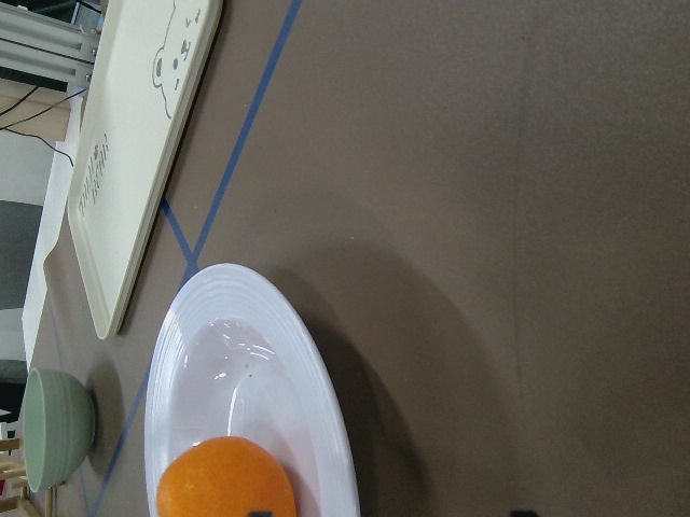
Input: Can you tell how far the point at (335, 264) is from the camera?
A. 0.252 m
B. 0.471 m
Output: A. 0.252 m
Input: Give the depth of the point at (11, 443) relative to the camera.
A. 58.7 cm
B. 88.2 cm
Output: B. 88.2 cm
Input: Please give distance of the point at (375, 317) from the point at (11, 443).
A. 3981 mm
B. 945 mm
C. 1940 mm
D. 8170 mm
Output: B. 945 mm
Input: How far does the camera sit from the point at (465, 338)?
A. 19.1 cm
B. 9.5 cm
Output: A. 19.1 cm
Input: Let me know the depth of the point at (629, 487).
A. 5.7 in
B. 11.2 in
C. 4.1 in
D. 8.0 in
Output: A. 5.7 in
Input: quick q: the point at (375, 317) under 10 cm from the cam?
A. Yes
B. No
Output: B. No
